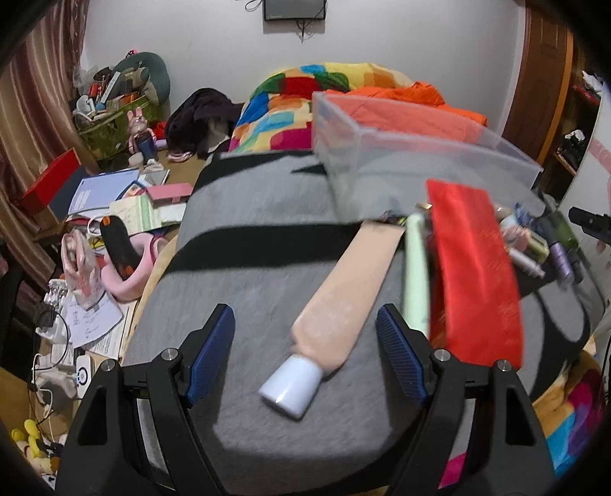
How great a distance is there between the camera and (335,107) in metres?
0.172

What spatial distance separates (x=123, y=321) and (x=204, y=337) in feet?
1.533

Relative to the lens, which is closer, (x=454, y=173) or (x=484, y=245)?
(x=484, y=245)

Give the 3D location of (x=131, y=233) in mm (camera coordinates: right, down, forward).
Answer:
(-454, -33, 486)

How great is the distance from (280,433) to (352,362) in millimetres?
51

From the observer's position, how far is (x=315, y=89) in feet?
2.305

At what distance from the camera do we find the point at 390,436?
76 millimetres

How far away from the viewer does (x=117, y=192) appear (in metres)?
0.522

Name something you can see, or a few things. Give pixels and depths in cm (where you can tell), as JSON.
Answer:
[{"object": "flat red rectangular box", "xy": [474, 267], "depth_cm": 10.2}, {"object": "white cap", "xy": [292, 385], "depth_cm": 8.5}, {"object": "clear plastic rectangular bin", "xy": [382, 153]}, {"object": "pale green tube", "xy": [414, 267], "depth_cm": 13.4}, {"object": "grey-and-black fleece blanket", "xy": [260, 214], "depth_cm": 18.2}]

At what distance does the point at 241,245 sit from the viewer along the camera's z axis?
15.7 cm

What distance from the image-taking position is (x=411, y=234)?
0.156 m

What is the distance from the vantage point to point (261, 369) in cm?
10.1

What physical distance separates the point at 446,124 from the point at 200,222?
35.3cm

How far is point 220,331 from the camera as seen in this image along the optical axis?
0.093m

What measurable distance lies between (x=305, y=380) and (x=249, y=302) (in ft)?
0.189

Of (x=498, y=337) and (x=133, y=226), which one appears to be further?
(x=133, y=226)

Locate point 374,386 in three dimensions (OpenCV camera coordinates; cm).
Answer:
(3.3, 6.8, 9.6)

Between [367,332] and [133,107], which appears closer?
[367,332]
